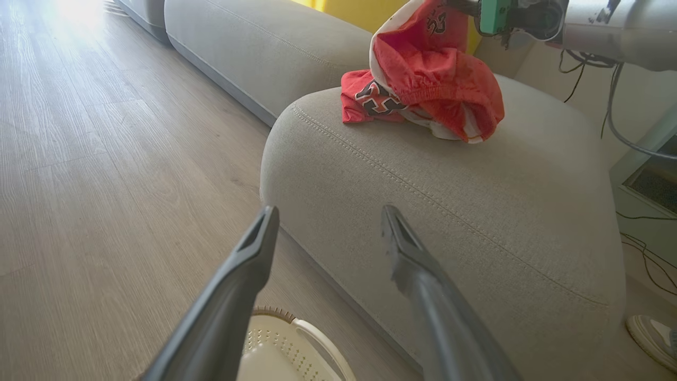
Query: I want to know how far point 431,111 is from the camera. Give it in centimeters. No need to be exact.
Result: 34 centimeters
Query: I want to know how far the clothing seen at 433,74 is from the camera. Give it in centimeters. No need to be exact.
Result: 31 centimeters
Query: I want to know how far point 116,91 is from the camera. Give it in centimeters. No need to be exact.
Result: 97 centimeters
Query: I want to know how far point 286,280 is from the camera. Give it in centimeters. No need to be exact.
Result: 55 centimeters
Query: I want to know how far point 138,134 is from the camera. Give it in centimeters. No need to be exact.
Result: 81 centimeters
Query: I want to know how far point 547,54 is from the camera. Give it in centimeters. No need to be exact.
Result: 113 centimeters
